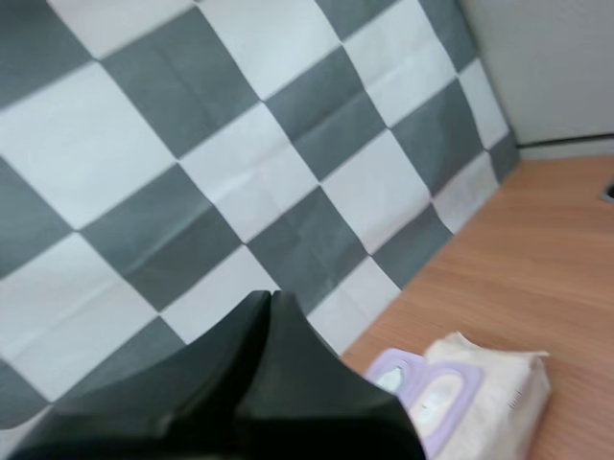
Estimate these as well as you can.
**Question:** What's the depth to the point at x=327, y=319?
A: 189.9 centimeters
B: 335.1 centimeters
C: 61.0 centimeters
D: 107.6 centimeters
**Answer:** C

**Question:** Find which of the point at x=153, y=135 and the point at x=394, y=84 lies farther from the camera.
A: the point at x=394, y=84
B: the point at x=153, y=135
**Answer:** A

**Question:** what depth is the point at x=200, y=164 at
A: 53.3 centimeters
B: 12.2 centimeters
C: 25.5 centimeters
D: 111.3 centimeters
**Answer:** A

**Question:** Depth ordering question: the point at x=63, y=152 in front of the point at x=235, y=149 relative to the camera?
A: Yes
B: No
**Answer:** A

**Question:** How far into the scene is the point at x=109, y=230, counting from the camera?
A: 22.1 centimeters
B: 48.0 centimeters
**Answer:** B

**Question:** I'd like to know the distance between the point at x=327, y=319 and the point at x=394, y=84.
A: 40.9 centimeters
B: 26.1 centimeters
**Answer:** A

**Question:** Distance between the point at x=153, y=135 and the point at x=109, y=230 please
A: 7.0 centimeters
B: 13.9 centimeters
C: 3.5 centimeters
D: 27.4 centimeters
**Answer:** B

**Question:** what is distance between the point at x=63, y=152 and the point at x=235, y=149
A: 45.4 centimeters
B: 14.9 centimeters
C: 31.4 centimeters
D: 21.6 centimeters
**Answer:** D

